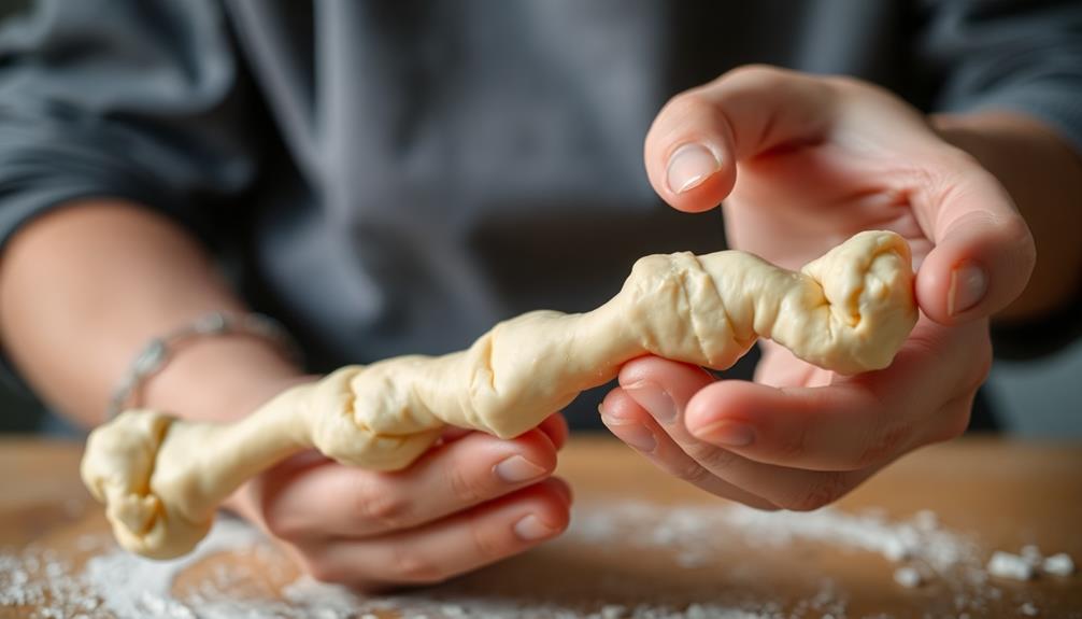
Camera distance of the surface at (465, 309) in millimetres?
562 mm

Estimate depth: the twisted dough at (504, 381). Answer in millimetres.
352 mm

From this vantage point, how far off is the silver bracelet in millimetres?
483 mm

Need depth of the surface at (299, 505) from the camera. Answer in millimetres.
403 mm

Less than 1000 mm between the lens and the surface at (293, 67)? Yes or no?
Yes

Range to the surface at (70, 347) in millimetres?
496 mm

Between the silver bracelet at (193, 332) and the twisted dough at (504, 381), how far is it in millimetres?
166 mm

